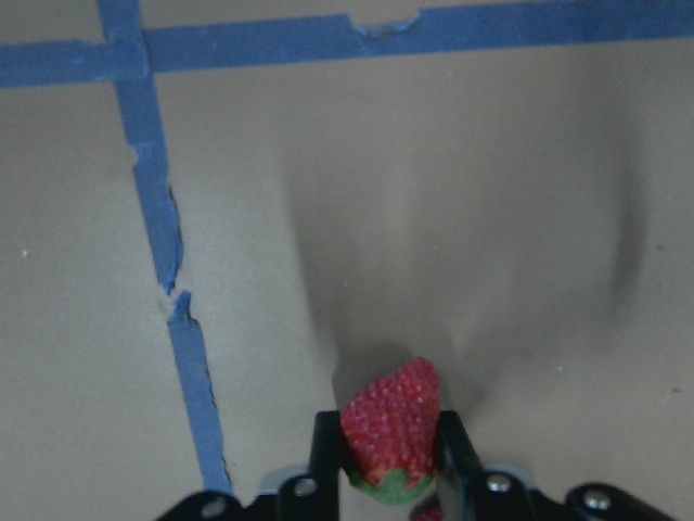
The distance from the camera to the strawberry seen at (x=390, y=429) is 13.8cm.
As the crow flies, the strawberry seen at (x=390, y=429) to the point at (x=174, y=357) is 6.9cm.
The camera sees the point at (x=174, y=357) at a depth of 15.4cm.
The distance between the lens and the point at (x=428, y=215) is 13.7cm.
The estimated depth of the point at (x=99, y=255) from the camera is 14.2cm.
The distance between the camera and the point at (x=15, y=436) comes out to 16.6cm.
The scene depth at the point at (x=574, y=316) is 14.9cm.
